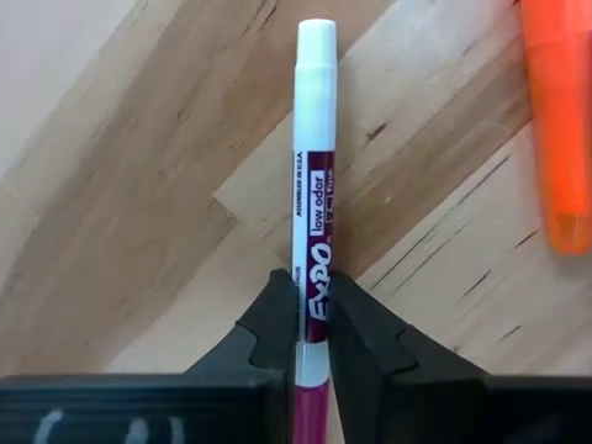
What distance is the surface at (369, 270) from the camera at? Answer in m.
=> 0.107
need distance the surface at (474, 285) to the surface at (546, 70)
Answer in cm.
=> 5.4
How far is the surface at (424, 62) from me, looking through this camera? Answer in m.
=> 0.096
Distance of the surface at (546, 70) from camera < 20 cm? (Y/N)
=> Y
